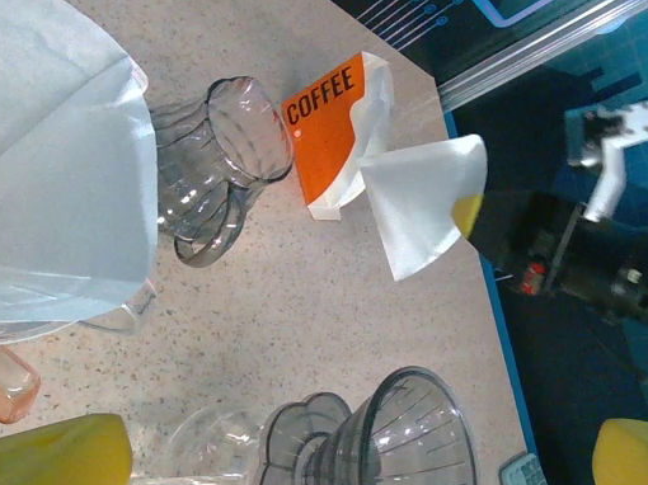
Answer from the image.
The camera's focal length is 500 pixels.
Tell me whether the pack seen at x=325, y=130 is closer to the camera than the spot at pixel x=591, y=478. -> Yes
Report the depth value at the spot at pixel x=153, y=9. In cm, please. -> 44.1 cm
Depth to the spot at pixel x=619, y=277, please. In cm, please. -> 29.0 cm
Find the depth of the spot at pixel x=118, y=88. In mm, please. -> 165 mm
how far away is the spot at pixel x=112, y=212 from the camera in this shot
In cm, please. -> 15.2 cm
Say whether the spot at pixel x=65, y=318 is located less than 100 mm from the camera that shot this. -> No
